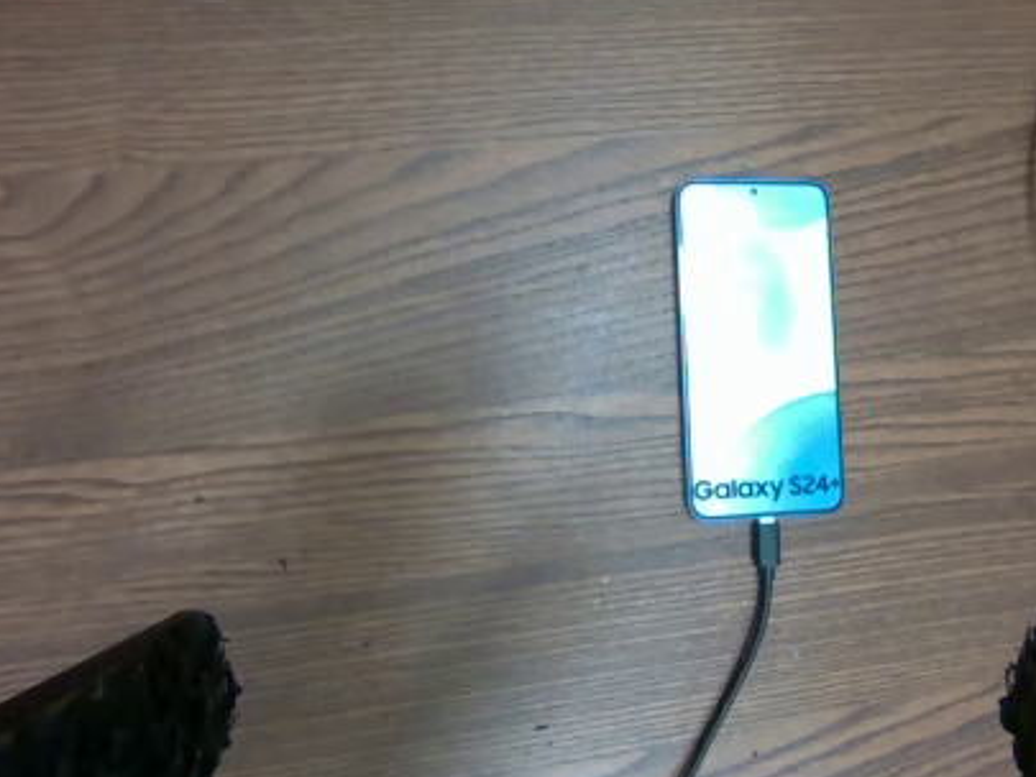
- the phone span across: 75 millimeters
- the phone major axis length: 160 millimeters
- lens-to-phone distance: 399 millimeters
